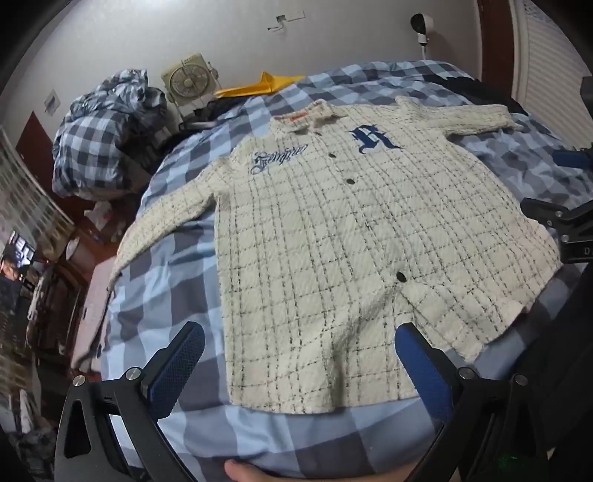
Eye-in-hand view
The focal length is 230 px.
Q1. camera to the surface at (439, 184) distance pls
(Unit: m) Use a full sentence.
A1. In this image, the depth of the surface at (439, 184) is roughly 0.331 metres.

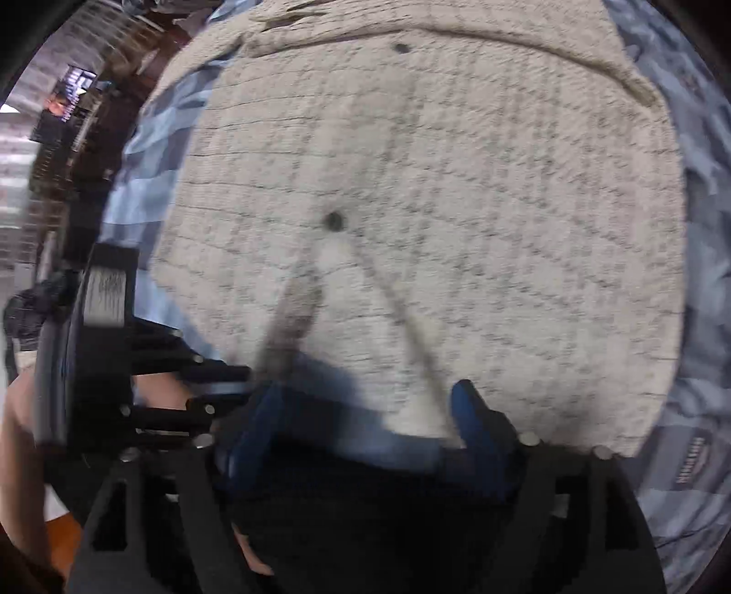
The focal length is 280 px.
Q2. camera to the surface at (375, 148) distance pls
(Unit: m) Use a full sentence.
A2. In this image, the depth of the surface at (375, 148) is roughly 0.186 metres.

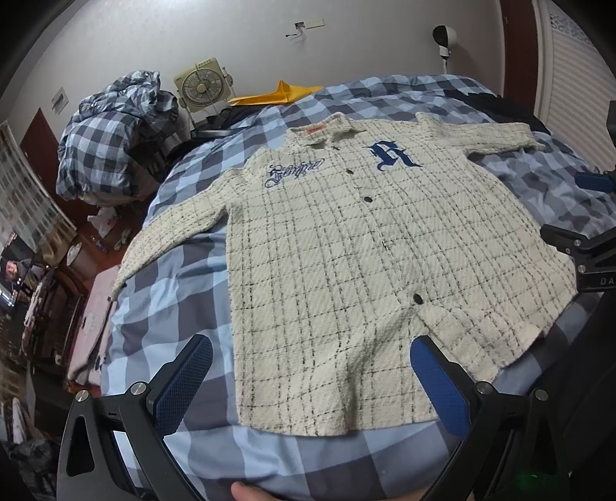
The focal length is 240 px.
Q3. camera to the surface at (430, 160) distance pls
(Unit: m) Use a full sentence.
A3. In this image, the depth of the surface at (430, 160) is roughly 0.420 metres.

